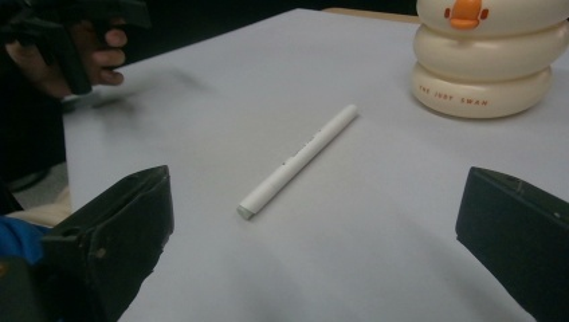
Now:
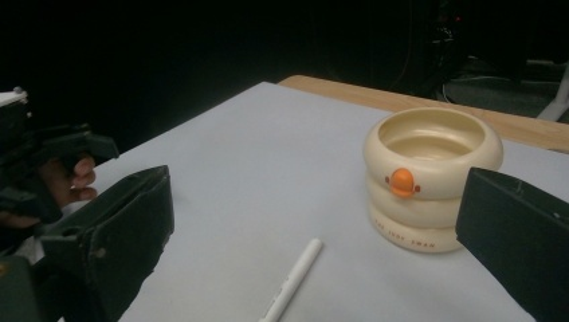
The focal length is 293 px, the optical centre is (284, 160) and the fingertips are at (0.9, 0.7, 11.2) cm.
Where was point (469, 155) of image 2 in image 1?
out of view
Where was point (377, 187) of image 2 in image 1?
[430, 37]
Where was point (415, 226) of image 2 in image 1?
[469, 80]
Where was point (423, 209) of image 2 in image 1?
[485, 52]
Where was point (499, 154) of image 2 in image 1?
out of view
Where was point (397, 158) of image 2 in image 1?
out of view
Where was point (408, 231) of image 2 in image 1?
[459, 88]
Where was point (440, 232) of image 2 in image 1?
[501, 86]
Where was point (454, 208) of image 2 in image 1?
[525, 49]
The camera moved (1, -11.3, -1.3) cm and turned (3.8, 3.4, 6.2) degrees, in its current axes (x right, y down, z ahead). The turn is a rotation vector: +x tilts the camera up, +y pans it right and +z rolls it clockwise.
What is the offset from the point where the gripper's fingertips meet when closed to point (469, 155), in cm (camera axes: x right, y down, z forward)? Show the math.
Same point in image 1: out of view, so can't triangulate
Depth ≈ 20.6 cm
Right of the camera ≈ 13.2 cm
Down from the camera ≈ -0.4 cm
From the fingertips = (right, down, depth) − fingertips = (13.2, -0.4, 20.6) − (0.9, 0.7, 11.2) = (12.3, -1.1, 9.4) cm
Would the fingertips close on that exact spot? no
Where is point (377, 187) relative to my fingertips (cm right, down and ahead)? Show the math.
Same point in image 1: (430, 37)
Lens distortion: small
Corrected for the turn = (430, 37) rotated by (-3.8, -3.4, -6.2) degrees = (393, 49)
Shift in y = 49 − 187 = -138 px
Pixels from centre = 49 − 160 = -111 px
Depth = (focal length × move down − pixels from centre × move ahead) / shift = (293 × (-11.3) − (-111) × (-1.3)) / (-138) = (-3310.9 − 144.3) / (-138) = -3455.2 / (-138) = 25.0 cm
Right of the camera = (x − centre x) × depth / focal length = (377 − 284) × 25.0 / 293 = 7.9 cm
Down from the camera = (y − centre y) × depth / focal length = (187 − 160) × 25.0 / 293 = 2.3 cm
From the fingertips = (right, down, depth) − fingertips = (7.9, 2.3, 25.0) − (0.9, 0.7, 11.2) = (7.0, 1.6, 13.8) cm
Would the fingertips close on that exact spot? no
